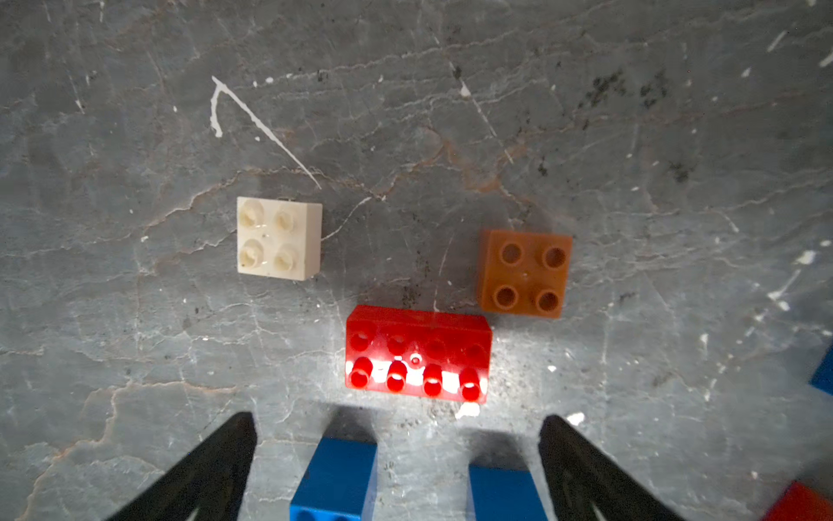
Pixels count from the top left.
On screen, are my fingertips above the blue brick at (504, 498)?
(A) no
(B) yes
B
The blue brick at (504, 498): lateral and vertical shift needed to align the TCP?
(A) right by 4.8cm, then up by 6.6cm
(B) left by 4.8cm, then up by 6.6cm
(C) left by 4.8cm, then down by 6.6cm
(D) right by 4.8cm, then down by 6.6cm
D
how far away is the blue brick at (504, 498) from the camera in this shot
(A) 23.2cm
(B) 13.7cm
B
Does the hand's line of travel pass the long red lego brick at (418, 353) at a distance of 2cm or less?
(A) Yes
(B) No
A
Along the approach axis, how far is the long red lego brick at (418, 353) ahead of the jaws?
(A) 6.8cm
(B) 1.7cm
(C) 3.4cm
C
